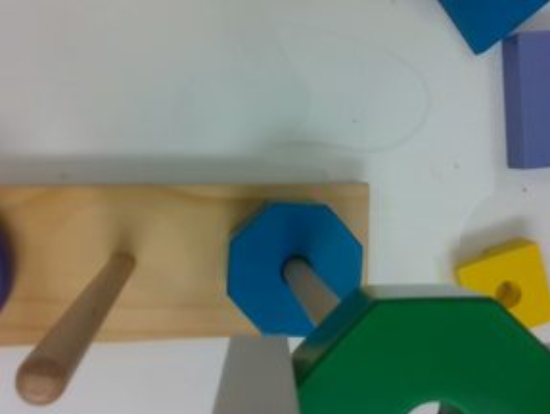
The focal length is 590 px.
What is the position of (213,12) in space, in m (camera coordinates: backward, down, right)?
(-0.339, -0.112, -0.035)

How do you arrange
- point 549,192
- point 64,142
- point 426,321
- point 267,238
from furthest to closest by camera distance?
point 549,192 → point 64,142 → point 267,238 → point 426,321

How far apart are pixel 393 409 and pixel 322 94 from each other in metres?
0.257

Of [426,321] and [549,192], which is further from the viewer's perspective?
[549,192]

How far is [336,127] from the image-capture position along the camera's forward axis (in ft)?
1.162

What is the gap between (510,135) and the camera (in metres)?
0.363

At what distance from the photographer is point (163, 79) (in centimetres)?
34.0

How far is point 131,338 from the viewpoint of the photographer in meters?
0.342

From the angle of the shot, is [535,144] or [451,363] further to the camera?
[535,144]

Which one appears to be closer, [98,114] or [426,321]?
[426,321]

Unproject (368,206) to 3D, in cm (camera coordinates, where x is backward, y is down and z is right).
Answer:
(-36.0, -0.1, 5.8)

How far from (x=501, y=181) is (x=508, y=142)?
0.024 m

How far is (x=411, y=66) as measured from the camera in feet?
1.165

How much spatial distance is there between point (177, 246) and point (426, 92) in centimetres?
17.6

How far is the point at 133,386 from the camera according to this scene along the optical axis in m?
0.357

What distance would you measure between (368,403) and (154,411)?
27.4cm

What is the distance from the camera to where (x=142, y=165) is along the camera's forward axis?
344 mm

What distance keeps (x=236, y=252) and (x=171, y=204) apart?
4.9 centimetres

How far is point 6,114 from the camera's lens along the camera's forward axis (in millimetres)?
332

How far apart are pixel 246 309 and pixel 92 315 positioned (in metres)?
0.112

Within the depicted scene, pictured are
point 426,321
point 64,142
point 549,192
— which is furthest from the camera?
point 549,192

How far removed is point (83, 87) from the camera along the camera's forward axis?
13.20 inches

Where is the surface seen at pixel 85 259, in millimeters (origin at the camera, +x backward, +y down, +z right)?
(-332, 30, -106)
